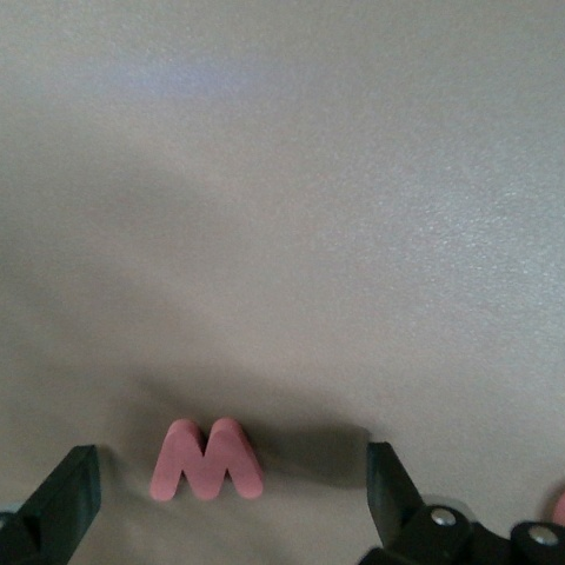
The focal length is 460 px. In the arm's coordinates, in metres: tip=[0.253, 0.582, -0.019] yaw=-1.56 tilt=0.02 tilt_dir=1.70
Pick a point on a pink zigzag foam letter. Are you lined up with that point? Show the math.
Pink zigzag foam letter: pixel (228, 453)
Spot straight below the gripper: (233, 450)
Error right in the image ≈ 0.000 m
Error up in the image ≈ 0.008 m
Image right, in the arm's axes = (cos(yaw), sin(yaw)) = (cos(-1.56), sin(-1.56)) = (0.011, -1.000)
Image up, in the arm's axes = (-sin(yaw), cos(yaw)) = (1.000, 0.011)
Move = error right × image right + error up × image up = 0.000 × (0.011, -1.000) + 0.008 × (1.000, 0.011) = (0.008, 0.000) m
Target = tip + move = (0.253, 0.582) + (0.008, 0.000) = (0.261, 0.582) m
Distance to move = √(0.008² + 0.000²) = 0.008 m
Lined up (within 0.02 m)? 0.008 < 0.02, so yes
